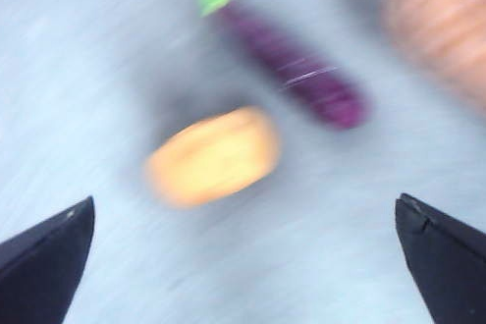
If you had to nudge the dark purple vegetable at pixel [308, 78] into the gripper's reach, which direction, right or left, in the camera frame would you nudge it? Left.
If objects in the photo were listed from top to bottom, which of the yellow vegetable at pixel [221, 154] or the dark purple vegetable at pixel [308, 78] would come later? The yellow vegetable.
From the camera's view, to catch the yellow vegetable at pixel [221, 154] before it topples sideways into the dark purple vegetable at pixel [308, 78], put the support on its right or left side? Right.
